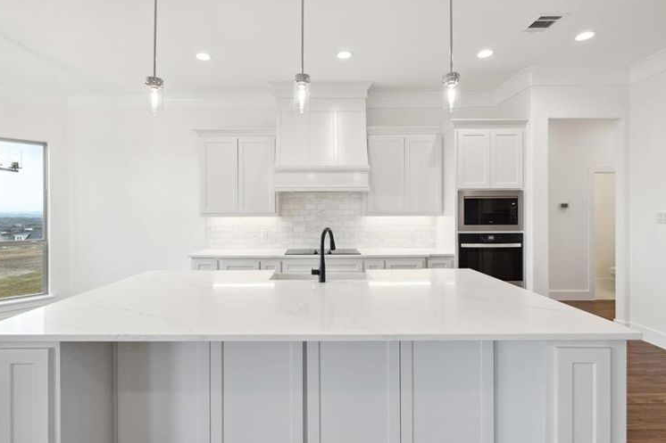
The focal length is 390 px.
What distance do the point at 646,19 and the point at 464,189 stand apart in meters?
2.02

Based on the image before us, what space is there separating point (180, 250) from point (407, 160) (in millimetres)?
3082

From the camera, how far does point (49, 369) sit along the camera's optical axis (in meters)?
1.46

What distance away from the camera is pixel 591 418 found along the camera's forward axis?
5.00 feet

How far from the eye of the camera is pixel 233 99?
4952mm

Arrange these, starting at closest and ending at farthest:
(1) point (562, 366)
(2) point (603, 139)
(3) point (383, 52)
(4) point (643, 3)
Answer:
(1) point (562, 366)
(4) point (643, 3)
(3) point (383, 52)
(2) point (603, 139)

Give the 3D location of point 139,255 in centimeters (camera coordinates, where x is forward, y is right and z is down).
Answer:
(502, -251, 44)

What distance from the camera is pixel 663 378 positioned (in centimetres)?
332

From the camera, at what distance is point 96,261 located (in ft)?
16.4

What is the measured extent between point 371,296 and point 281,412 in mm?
715

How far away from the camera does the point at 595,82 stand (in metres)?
4.30

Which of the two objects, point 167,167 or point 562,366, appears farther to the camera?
point 167,167

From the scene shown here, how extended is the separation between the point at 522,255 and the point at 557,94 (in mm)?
1787

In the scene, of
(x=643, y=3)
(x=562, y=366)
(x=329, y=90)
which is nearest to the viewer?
(x=562, y=366)

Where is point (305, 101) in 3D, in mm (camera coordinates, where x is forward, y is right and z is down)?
(2195, -156, -682)

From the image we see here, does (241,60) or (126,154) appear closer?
(241,60)

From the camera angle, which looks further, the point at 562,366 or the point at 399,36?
the point at 399,36

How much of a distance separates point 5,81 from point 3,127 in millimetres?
522

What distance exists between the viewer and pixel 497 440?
1.98 m

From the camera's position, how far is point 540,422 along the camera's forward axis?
1.60 m

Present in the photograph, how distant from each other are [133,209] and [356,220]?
2.90 metres

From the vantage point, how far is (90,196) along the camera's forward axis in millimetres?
4983

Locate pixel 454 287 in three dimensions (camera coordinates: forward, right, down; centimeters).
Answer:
(229, 70, 38)
